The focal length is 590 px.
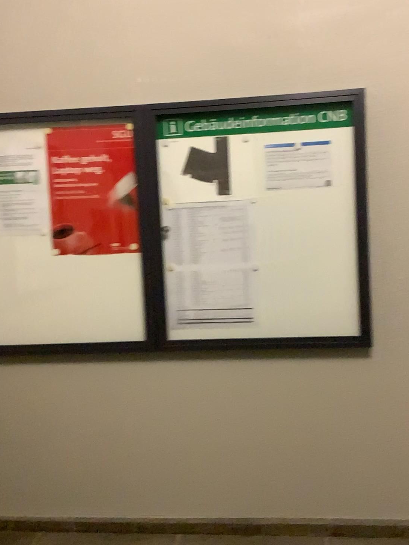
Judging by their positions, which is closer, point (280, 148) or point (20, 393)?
point (280, 148)

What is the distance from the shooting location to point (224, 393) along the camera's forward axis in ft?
9.09

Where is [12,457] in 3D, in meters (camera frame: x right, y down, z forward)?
(-0.93, 0.89, 2.94)

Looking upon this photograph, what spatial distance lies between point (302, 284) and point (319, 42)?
1.07m

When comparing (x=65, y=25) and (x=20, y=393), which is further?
(x=20, y=393)

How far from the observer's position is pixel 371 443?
106 inches

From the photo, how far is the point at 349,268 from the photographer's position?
259 centimetres

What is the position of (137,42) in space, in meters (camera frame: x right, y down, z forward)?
(-0.30, -1.04, 2.64)

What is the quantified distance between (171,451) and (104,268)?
0.92 metres

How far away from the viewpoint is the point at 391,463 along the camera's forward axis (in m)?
2.69

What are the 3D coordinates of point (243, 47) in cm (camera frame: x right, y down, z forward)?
(17, -99, 257)

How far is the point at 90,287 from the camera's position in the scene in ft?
9.16

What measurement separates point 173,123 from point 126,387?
1249mm

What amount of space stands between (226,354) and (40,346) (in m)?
0.89

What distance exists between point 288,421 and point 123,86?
5.59 ft

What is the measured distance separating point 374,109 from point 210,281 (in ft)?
3.47

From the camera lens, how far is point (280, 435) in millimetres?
2754

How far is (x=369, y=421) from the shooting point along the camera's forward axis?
2.69m

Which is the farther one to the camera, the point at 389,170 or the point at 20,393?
the point at 20,393

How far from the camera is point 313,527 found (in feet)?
9.01

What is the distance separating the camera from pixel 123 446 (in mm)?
2856
